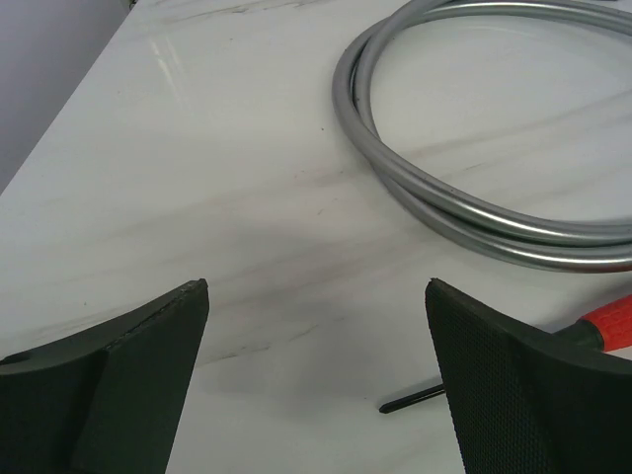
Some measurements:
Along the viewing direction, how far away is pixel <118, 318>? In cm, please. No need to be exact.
about 10 cm
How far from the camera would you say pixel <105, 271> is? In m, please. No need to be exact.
about 0.24 m
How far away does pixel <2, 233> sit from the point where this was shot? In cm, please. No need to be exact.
about 26 cm
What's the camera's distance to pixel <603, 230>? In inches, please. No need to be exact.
about 9 in
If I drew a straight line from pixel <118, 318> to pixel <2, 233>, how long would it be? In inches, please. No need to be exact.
about 9 in
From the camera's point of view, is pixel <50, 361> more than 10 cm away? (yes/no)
no
